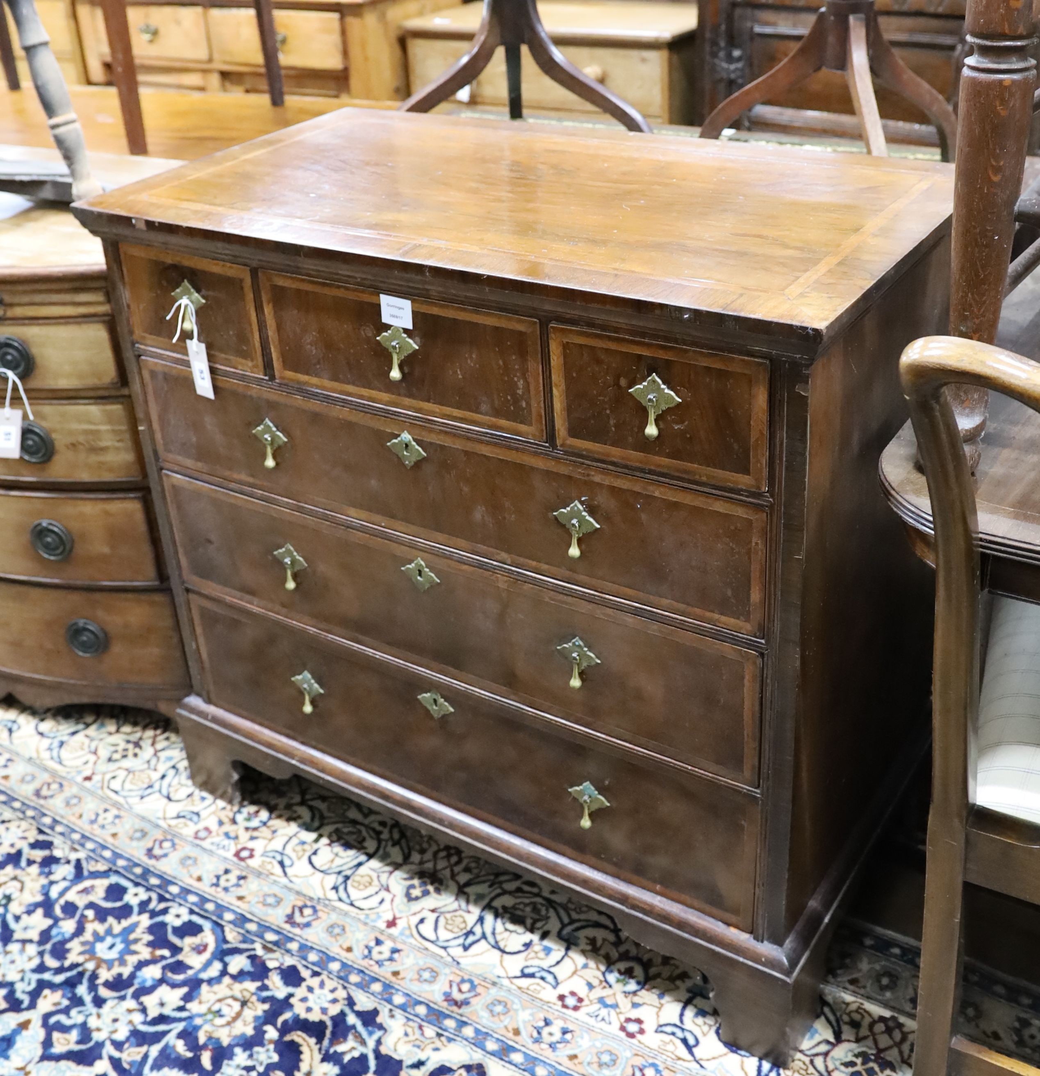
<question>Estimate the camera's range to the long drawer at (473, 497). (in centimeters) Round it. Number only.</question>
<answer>221</answer>
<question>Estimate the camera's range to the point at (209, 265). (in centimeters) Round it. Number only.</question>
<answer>228</answer>
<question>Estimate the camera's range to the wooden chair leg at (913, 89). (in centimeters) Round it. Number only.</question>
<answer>296</answer>
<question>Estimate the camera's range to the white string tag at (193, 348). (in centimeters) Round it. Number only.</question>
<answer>235</answer>
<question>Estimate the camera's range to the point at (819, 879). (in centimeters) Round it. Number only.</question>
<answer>232</answer>
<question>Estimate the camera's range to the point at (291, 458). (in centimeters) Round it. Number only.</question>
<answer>236</answer>
